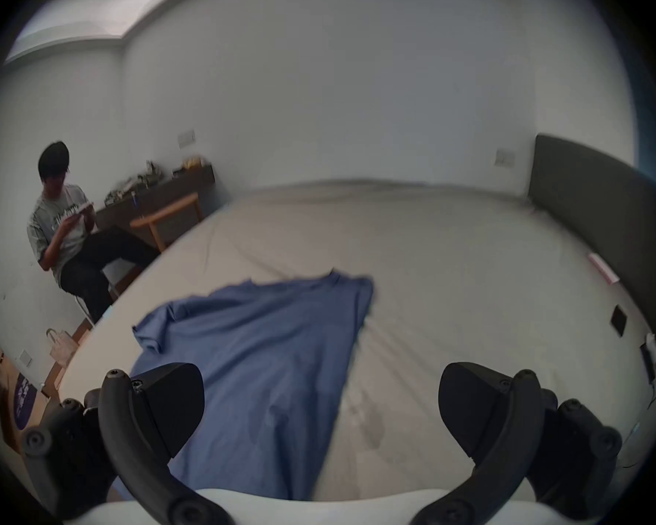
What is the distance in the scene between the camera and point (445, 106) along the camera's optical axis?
2.921 feet

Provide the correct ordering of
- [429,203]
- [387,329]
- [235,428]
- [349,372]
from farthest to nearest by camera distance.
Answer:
[429,203] → [387,329] → [349,372] → [235,428]

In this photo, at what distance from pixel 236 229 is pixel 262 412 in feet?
2.774

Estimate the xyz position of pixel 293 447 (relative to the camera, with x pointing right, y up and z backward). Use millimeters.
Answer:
(-48, -270, -224)

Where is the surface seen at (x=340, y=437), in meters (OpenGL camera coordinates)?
(0.021, -0.261, -0.241)

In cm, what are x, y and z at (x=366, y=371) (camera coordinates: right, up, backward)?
(6.8, -19.2, -33.5)

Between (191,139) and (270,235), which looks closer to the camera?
(270,235)

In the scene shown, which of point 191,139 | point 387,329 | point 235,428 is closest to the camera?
point 235,428

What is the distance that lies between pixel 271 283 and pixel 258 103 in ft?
3.951

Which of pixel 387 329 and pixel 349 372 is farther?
pixel 387 329

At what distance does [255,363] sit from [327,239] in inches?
19.76

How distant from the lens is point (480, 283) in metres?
0.480

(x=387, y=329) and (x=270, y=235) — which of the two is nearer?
(x=387, y=329)

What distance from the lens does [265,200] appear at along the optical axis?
1.278 meters

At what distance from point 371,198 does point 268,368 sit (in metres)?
0.990

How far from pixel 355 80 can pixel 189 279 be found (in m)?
1.309

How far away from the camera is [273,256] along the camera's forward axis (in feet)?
2.259

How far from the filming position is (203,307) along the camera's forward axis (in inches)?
18.60

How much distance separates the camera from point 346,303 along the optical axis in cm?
46.9

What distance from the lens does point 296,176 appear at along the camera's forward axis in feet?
4.257

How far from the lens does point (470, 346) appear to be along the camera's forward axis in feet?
1.107

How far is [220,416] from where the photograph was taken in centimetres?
26.0

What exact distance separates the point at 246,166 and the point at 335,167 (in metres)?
0.623
